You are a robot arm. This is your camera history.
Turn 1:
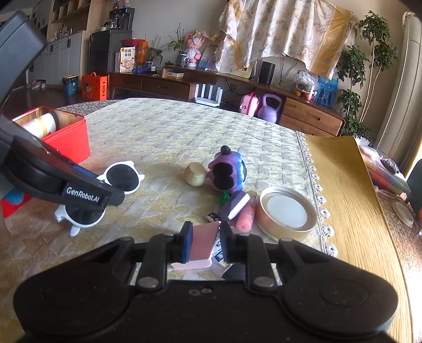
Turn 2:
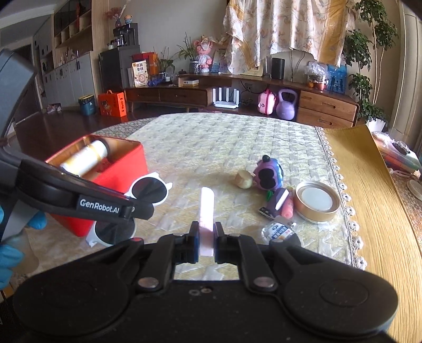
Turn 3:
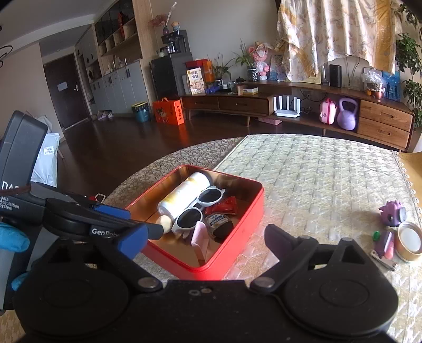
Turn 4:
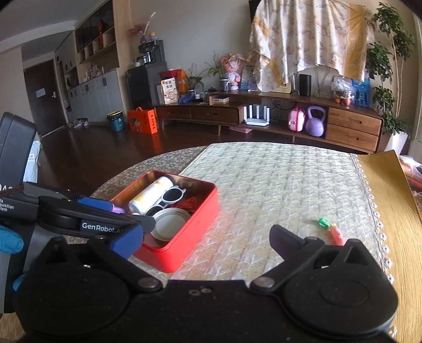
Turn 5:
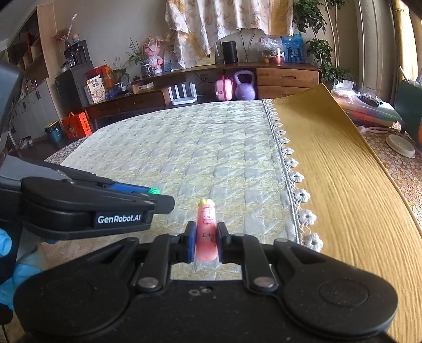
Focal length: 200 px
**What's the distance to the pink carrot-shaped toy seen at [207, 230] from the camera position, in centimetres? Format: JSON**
{"result_cm": 13.0}

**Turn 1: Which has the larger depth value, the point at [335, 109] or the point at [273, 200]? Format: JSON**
{"result": "point at [335, 109]"}

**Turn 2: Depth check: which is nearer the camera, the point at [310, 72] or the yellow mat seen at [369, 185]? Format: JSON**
{"result": "yellow mat seen at [369, 185]"}

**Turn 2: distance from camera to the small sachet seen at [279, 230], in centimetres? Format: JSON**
{"result_cm": 22.2}

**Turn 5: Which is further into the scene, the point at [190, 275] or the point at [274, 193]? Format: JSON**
{"result": "point at [274, 193]"}

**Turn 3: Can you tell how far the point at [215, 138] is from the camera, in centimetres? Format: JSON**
{"result_cm": 183.4}

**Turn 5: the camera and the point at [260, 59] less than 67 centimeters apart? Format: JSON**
{"result": false}

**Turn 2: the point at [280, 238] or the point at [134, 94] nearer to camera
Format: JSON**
{"result": "point at [280, 238]"}

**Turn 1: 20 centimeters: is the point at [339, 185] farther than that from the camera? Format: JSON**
{"result": true}

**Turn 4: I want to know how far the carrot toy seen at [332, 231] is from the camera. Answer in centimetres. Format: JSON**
{"result_cm": 30.1}

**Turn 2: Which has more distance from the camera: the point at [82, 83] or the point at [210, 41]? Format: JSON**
{"result": "point at [82, 83]"}

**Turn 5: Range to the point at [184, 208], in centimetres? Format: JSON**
{"result_cm": 23.1}

